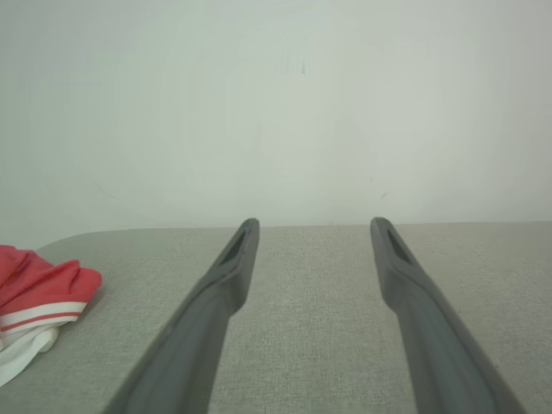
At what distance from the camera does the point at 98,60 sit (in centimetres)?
52.8

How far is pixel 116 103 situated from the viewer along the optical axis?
553 millimetres

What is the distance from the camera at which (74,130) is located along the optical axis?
1.881 feet

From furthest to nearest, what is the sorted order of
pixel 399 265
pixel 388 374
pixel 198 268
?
pixel 198 268 → pixel 388 374 → pixel 399 265

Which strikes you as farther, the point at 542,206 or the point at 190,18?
the point at 542,206

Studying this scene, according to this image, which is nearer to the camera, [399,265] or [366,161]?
[399,265]

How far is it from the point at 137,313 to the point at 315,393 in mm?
193

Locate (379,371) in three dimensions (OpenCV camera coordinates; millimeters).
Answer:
(83, 133, 208)

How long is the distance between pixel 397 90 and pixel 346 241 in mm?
328

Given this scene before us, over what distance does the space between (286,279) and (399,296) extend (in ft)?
0.804

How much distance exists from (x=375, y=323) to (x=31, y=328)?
0.306 meters

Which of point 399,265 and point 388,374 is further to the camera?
point 388,374

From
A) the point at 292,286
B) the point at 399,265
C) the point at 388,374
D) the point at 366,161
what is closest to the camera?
the point at 399,265

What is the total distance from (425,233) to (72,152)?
67.5 cm

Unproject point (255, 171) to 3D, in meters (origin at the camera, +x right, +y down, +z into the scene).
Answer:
(-0.042, -0.073, 0.587)

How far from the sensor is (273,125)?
1.816ft

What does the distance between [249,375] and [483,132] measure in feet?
2.071

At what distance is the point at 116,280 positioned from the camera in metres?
0.346

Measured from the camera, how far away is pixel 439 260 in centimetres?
33.8

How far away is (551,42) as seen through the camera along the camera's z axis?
1.543 ft

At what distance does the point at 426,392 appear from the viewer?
0.206 ft

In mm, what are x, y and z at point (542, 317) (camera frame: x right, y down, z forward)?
(270, 112, 238)

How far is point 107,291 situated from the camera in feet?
1.066
